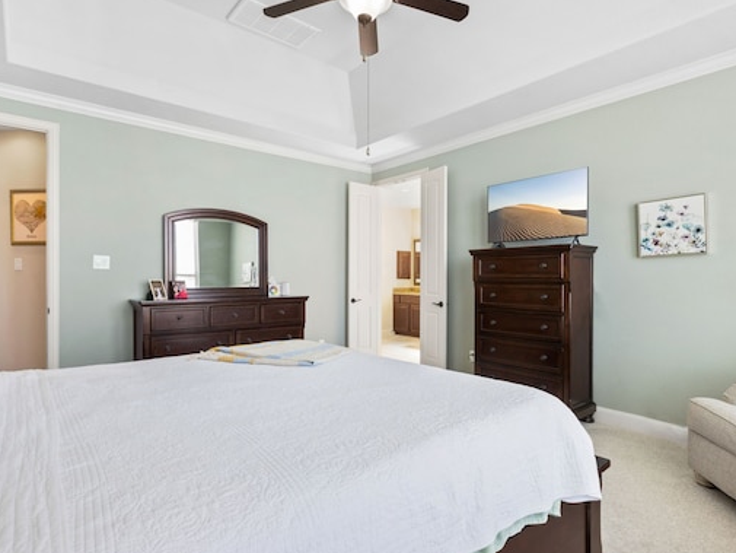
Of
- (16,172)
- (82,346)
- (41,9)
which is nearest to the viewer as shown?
(41,9)

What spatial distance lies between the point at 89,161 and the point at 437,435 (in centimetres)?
386

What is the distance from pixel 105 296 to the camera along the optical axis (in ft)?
12.6

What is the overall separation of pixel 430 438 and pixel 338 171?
4.54 meters

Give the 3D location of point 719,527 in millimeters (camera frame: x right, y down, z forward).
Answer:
(1615, 1151, 1933)

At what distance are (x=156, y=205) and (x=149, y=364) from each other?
2356mm

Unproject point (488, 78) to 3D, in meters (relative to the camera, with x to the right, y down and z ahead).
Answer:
(0.95, -1.55, 3.40)

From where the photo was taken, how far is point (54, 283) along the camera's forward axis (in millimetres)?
3612

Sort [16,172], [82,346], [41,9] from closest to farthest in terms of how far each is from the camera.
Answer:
[41,9]
[82,346]
[16,172]

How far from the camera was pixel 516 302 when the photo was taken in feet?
11.0

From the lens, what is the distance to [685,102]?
2.91m

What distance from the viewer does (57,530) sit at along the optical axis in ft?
2.40

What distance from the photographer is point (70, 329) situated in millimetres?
3676

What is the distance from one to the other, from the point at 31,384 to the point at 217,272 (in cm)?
266

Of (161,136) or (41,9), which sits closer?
(41,9)

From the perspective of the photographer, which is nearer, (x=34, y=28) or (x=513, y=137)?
(x=34, y=28)

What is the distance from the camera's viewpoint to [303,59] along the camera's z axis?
13.3 feet

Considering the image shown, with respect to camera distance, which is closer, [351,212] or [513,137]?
[513,137]

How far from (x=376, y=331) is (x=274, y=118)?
2.68 m

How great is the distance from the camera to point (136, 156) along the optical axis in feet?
13.1

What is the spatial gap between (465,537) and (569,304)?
2.38 meters

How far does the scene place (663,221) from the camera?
3.00 meters

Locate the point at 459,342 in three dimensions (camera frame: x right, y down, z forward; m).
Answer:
(0.96, 0.68, 4.51)
